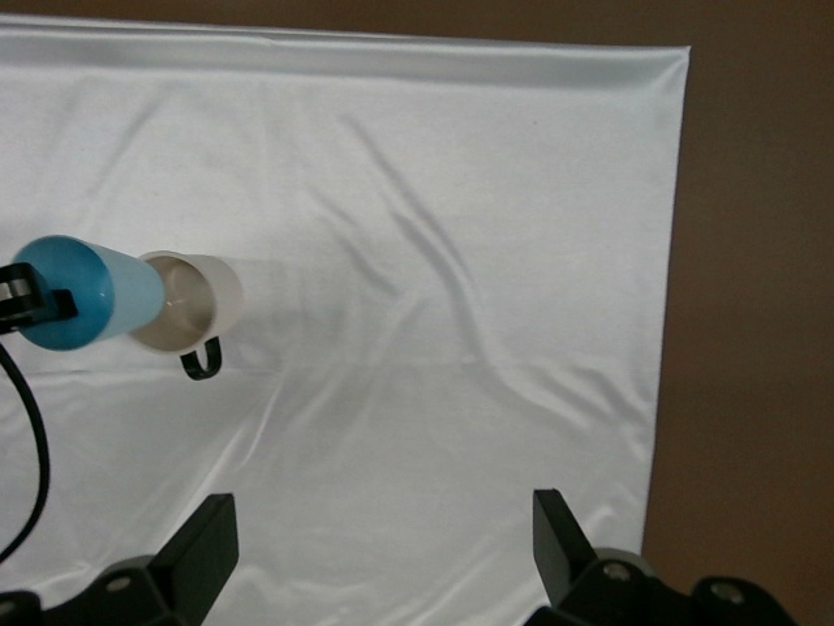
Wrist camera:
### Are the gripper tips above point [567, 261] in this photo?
no

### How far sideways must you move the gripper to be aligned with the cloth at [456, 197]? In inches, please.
right: 2.1 inches

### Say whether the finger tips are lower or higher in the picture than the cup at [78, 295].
lower

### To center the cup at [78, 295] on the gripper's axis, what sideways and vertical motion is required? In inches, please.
left: 7.5 inches, up: 2.2 inches

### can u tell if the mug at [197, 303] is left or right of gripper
left

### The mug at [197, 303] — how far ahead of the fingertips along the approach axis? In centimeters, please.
37.0 centimeters

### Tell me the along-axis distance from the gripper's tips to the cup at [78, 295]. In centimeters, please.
14.1 centimeters

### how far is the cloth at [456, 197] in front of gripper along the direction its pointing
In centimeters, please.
38.2 centimeters

